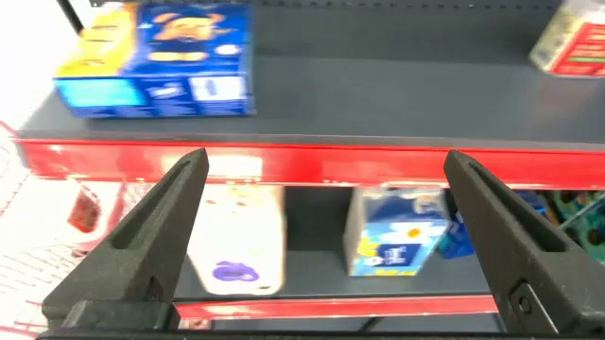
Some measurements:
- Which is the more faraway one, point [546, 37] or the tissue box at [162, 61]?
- point [546, 37]
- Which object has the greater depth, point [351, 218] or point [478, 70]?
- point [351, 218]
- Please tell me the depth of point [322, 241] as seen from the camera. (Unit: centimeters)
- ~63.9 centimetres
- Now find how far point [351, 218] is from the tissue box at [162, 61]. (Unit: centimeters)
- ~40.7 centimetres
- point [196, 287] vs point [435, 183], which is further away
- point [196, 287]
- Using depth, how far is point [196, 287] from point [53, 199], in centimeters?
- ~28.0 centimetres
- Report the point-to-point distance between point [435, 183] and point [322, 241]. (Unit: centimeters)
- ~38.7 centimetres
